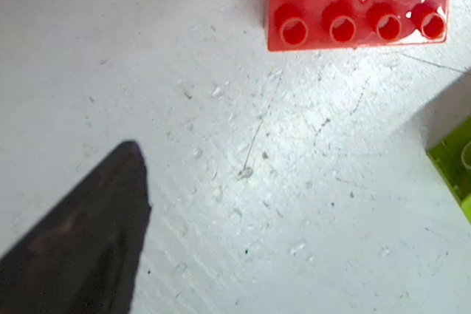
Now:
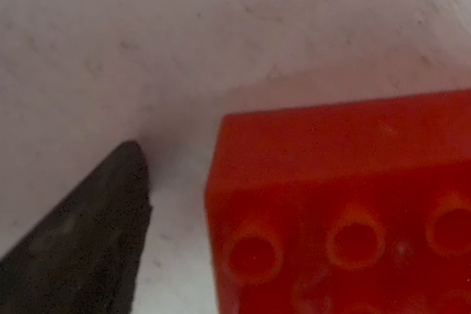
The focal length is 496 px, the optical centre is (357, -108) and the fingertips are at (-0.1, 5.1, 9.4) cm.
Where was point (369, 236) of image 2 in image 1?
out of view
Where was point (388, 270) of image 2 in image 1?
[357, 0]
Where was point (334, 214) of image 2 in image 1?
out of view
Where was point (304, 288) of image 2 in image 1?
[317, 4]
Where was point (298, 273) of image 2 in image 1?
out of view
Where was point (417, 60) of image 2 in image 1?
out of view
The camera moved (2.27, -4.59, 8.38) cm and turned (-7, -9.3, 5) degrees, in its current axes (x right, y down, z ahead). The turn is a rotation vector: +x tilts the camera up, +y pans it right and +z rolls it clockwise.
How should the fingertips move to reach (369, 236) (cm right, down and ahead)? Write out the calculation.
In image 1: out of view, so can't triangulate
Estimated depth ≈ 8.1 cm
Right of the camera ≈ 0.2 cm
Down from the camera ≈ 5.2 cm
Offset = (right, down, depth) − fingertips = (0.2, 5.2, 8.1) − (-0.1, 5.1, 9.4) = (0.3, 0.1, -1.3) cm
Between the fingers? yes
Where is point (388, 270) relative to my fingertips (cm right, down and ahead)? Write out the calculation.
In image 1: (357, 0)
Lens distortion: small
With the camera's turn undone = (357, 0) rotated by (7, 9.3, -5) degrees = (444, -65)
Shift in y = -65 − 270 = -335 px
Pixels from centre = -65 − (-108) = 43 px
Depth = (focal length × move down − pixels from centre × move ahead) ÷ shift = (496 × (-4.59) − 43 × 8.38) ÷ (-335) = (-2276.64 − 360.34) ÷ (-335) = -2636.98 ÷ (-335) = 7.9 cm
Right of the camera ≈ 0.5 cm
Down from the camera ≈ 5.6 cm
Offset = (right, down, depth) − fingertips = (0.5, 5.6, 7.9) − (-0.1, 5.1, 9.4) = (0.6, 0.5, -1.5) cm
Between the fingers? yes
